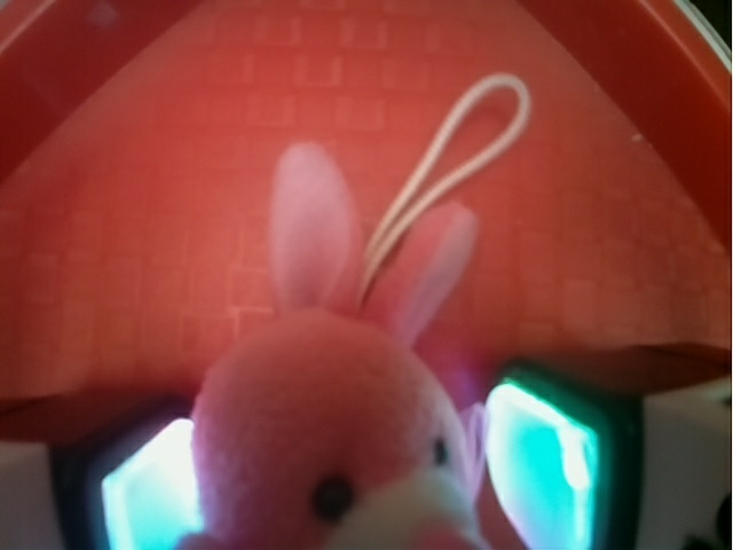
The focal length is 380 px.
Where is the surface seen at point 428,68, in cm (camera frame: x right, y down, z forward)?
(1.7, -4.6, 8.0)

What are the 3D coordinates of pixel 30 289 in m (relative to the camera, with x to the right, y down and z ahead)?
(-0.067, 0.002, 0.074)

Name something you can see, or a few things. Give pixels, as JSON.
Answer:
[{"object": "toy", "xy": [333, 424]}]

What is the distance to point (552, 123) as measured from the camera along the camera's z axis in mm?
79

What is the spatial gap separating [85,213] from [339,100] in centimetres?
5.8

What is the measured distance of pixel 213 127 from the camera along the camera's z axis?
0.078m

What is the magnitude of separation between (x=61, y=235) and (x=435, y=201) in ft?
0.256

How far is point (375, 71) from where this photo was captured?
0.080 m

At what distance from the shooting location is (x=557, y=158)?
3.11 inches

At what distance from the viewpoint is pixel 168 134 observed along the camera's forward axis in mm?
77

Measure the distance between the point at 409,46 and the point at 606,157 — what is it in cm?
5.0

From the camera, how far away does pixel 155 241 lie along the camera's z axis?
2.98 inches

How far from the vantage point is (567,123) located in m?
0.080

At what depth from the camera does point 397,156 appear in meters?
0.078

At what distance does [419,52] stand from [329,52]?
0.020 m
